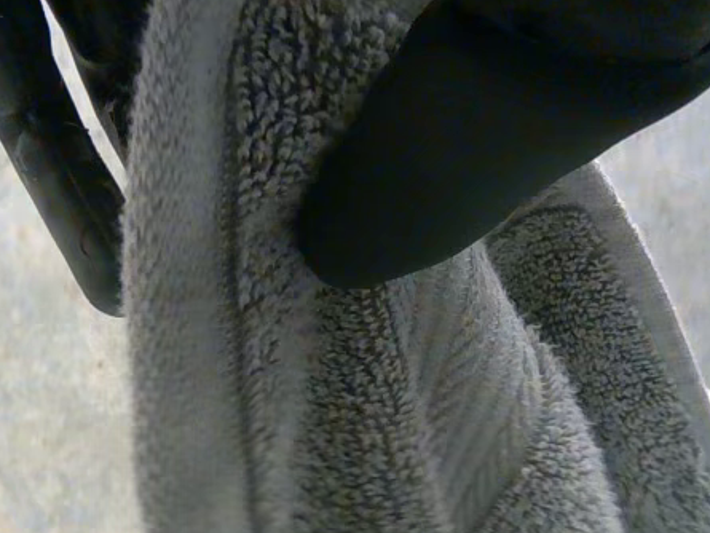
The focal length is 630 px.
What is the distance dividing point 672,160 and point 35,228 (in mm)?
871

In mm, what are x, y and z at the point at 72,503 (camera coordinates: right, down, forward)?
(-292, 246, 610)

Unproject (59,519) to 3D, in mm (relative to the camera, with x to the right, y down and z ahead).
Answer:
(-304, 261, 604)

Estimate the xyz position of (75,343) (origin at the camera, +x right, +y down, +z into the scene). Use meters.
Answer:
(-0.287, 0.079, 0.616)

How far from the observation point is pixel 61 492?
60.5 centimetres

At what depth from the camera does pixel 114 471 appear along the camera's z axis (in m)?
0.629

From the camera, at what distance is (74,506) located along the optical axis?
61.0cm

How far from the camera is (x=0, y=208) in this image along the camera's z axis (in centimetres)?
59.0

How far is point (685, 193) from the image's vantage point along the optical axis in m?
0.986

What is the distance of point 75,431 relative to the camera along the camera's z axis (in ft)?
2.012

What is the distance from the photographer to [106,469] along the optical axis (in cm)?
62.5

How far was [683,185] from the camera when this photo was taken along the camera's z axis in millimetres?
984

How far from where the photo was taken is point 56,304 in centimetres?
60.9

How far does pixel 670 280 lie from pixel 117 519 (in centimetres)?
83.6
